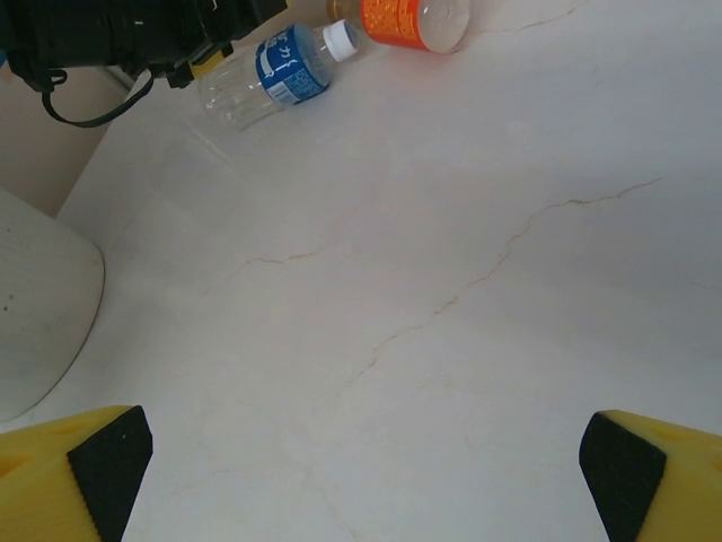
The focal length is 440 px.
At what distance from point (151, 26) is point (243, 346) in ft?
0.816

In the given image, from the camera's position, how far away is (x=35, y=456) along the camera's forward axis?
69mm

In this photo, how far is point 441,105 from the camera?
35.4cm

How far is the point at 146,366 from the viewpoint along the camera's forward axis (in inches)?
15.30

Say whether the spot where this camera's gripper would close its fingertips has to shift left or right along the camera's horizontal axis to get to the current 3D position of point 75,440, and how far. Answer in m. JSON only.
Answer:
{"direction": "left", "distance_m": 0.049}

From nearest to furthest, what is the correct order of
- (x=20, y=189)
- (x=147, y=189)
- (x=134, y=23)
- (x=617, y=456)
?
(x=617, y=456) → (x=134, y=23) → (x=147, y=189) → (x=20, y=189)

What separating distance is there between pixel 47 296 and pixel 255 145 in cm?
24.6

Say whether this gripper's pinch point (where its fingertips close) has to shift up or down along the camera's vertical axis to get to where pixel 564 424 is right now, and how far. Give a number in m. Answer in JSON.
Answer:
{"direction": "down", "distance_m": 0.043}

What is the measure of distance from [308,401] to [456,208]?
0.542ft

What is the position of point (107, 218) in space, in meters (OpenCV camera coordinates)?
(-0.307, -0.064, 0.539)

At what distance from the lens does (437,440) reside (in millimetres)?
246

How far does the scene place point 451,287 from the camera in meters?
0.282

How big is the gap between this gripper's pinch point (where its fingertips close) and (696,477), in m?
0.057

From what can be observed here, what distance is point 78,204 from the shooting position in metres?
0.594

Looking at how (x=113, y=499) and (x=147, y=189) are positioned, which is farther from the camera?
(x=147, y=189)

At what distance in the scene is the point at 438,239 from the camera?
0.992ft

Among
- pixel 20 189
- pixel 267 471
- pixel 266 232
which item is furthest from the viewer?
pixel 20 189

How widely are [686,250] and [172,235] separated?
1.412 feet

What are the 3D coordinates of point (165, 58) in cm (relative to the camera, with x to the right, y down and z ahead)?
(-15.3, -16.9, 34.9)

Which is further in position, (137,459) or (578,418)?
(578,418)

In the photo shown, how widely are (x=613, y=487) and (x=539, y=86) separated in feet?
0.992

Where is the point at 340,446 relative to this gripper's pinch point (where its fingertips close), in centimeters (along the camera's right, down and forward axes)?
(-1.3, 7.4, 17.8)

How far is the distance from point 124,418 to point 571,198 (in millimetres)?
265

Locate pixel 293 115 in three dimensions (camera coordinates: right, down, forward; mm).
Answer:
(-65, -156, 444)

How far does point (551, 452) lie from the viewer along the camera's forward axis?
0.218 meters

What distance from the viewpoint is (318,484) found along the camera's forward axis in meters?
0.268

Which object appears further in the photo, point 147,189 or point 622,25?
point 147,189
